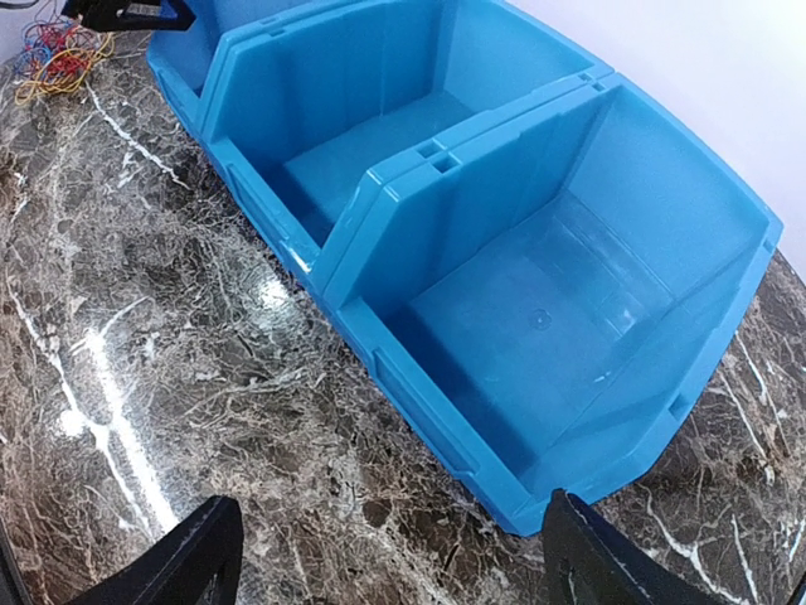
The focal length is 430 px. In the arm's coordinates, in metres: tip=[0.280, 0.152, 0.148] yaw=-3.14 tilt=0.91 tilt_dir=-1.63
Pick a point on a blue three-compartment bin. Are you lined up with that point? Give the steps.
Blue three-compartment bin: at (535, 257)
Spot straight below the gripper: (372, 512)
Gap right in the picture ≈ 0.112 m
Gap up in the picture ≈ 0.164 m
Picture right, in the arm's axes = (cos(yaw), sin(yaw)) = (cos(-3.14), sin(-3.14)) = (-1.000, -0.002)
Picture up, in the arm's axes = (-sin(yaw), cos(yaw)) = (0.002, -1.000)
Move = gap right · picture right + gap up · picture up = 0.112 · (-1.000, -0.002) + 0.164 · (0.002, -1.000) = (-0.112, -0.164) m
Target = tip + move = (0.280, 0.152) + (-0.112, -0.164) = (0.168, -0.012) m
Length of the move = √((-0.112)² + (-0.164)²) = 0.199 m
Lined up (within 0.02 m)? 0.199 ≥ 0.02, so no
